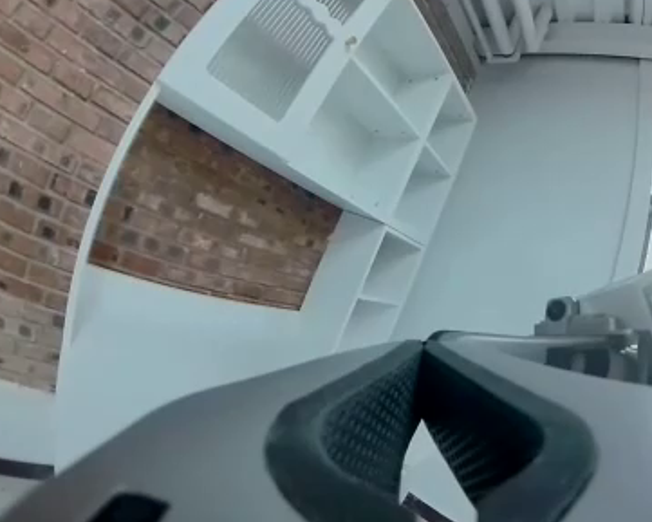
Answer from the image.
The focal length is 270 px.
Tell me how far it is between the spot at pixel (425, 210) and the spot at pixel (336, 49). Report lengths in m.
Roughly 0.726 m.
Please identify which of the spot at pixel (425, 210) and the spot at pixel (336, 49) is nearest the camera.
It's the spot at pixel (336, 49).
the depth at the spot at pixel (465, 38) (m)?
That's 1.195 m.
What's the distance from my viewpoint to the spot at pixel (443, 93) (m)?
0.811 m or so.
